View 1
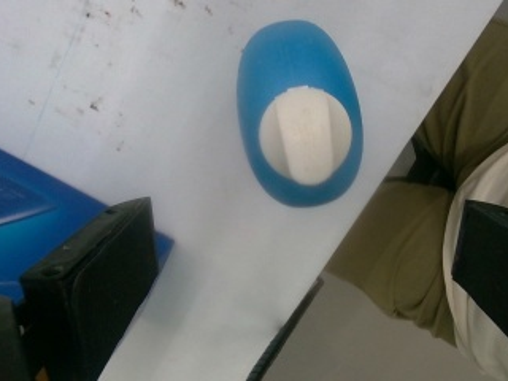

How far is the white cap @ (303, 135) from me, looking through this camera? 11.1 cm.
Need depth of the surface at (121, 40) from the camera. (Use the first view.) 29.9 cm.
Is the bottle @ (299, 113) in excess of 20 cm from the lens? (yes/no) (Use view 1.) No.
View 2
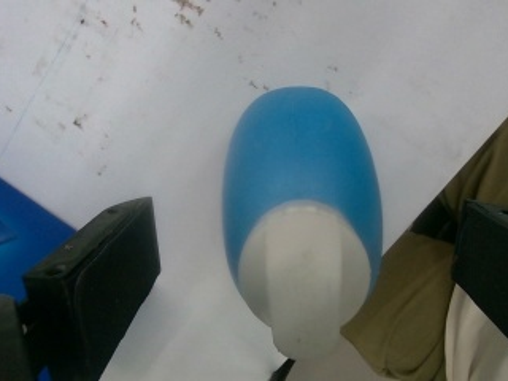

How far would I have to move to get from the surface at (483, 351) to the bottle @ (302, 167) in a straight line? 34.2 cm.
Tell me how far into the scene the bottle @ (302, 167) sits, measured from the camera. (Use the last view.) 9.3 cm.
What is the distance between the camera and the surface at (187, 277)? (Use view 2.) 29.4 cm.
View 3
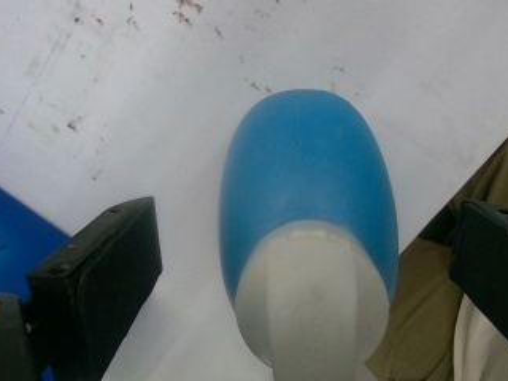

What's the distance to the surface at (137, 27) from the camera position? 24.6 cm.
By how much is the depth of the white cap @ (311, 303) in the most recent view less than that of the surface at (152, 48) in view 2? 19.6 cm.
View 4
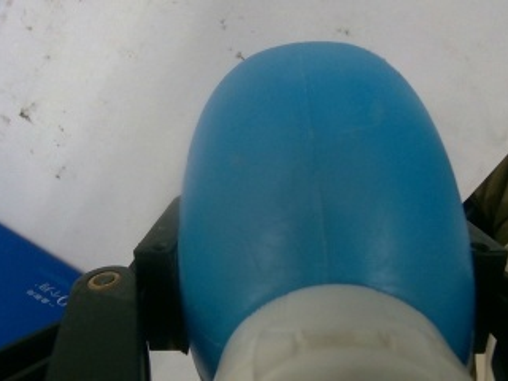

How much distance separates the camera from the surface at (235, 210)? 6.9 cm.
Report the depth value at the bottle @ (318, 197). 6.7 cm.
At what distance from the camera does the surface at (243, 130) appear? 7.6 cm.
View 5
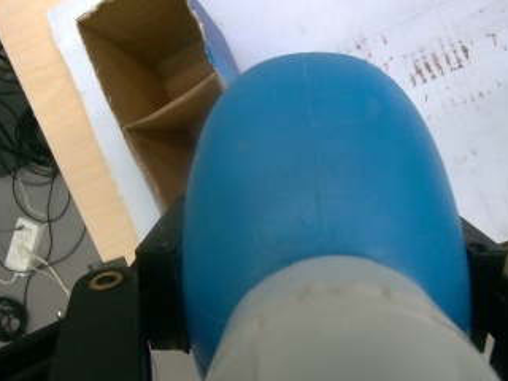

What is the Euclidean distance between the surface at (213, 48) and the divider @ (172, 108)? 6.7 cm.
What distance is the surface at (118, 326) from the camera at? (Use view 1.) 8.0 cm.
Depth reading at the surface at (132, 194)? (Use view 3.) 27.2 cm.
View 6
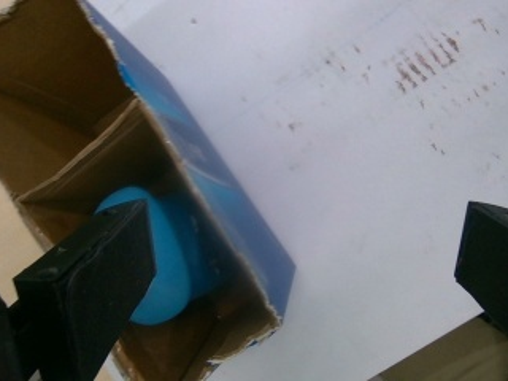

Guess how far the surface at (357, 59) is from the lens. 34.4 cm.
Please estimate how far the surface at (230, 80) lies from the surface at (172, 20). 9.4 cm.
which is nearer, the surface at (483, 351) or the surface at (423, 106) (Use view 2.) The surface at (423, 106).
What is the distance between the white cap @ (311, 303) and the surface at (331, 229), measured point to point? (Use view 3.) 1.7 cm.
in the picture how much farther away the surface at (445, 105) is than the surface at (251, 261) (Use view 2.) 16.0 cm.
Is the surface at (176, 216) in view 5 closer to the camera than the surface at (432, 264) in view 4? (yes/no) No.
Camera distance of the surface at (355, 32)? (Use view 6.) 34.5 cm.
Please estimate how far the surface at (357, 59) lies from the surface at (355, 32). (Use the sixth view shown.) 2.8 cm.
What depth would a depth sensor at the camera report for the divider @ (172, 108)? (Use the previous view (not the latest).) 30.1 cm.
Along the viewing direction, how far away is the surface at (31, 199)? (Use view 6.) 20.8 cm.
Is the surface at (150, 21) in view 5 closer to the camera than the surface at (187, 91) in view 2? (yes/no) No.
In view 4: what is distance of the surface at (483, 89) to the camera 19.0 cm.
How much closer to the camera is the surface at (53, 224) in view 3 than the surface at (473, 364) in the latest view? 12.6 cm.
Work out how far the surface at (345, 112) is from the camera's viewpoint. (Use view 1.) 12.0 cm.
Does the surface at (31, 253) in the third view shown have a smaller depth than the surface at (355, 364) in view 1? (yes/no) Yes.
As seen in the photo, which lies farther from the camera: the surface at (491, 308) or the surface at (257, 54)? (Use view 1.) The surface at (257, 54).
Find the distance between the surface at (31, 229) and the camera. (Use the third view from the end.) 24.4 cm.
